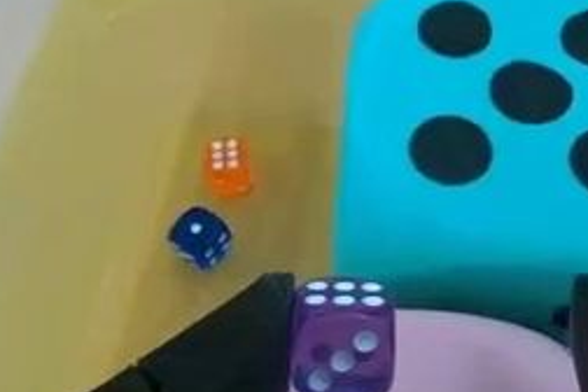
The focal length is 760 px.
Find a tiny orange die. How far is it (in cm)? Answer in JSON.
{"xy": [229, 166], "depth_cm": 23.2}
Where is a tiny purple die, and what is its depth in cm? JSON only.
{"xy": [344, 306], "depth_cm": 10.5}
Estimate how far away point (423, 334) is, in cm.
13.6
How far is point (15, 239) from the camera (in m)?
0.189
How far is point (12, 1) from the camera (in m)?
0.286
